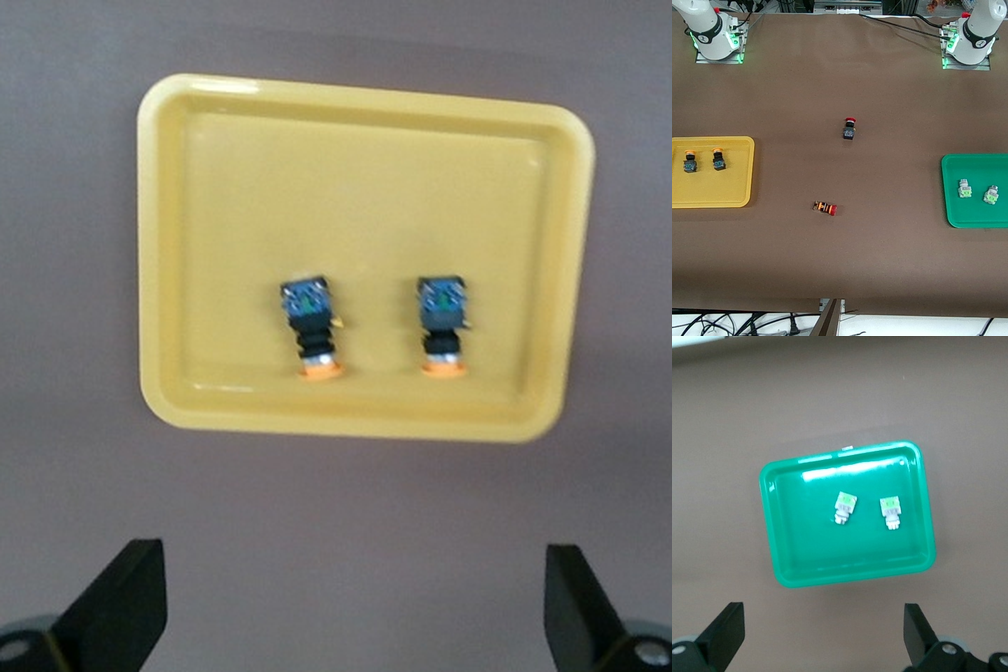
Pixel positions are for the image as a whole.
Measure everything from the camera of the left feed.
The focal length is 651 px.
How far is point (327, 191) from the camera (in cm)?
50.2
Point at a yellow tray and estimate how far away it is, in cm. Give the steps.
Pixel: (368, 148)
Edges: (139, 248), (581, 273)
Apparent size = √((581 − 139)² + (273 − 248)²) = 443 px
Physical size ≈ 33.5 cm
Depth = focal length × physical size / apparent size = 651 × 33.5 / 443 = 49.2 cm
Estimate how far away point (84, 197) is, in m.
0.491
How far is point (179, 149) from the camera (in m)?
0.486
